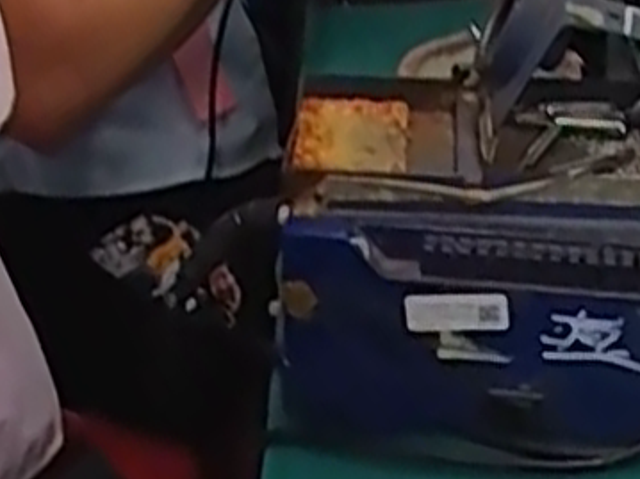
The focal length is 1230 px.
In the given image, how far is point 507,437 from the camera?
0.438m

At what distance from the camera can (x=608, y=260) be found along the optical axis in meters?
0.395

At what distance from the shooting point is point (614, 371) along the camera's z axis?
1.362ft

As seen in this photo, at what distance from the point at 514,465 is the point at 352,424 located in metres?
0.062

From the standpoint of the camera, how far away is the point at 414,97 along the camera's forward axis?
1.492 feet

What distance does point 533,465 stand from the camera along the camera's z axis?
17.21 inches

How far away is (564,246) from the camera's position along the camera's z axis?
1.306 ft

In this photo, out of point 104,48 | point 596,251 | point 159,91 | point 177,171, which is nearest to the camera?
point 596,251

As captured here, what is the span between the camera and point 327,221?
1.338 ft

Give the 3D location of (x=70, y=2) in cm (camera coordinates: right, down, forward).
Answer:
(-11.7, -11.1, 58.9)

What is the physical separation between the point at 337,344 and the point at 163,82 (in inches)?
13.08

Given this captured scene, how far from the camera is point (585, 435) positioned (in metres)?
0.428

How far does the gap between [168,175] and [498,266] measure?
0.449m

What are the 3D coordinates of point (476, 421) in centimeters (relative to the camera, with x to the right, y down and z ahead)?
(5.6, 6.5, 43.9)

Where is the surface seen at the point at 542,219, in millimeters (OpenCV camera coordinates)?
(73, -6, 401)

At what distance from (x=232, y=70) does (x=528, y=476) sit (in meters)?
0.445

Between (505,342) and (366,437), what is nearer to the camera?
(505,342)

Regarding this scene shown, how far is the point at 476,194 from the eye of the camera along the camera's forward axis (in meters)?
0.399

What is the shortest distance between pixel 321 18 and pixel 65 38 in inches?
6.89

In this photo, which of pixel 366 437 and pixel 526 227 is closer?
pixel 526 227

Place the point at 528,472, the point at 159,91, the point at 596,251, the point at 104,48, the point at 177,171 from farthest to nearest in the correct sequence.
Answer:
the point at 177,171, the point at 159,91, the point at 104,48, the point at 528,472, the point at 596,251

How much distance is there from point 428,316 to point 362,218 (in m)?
0.041

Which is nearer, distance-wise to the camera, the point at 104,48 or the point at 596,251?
the point at 596,251
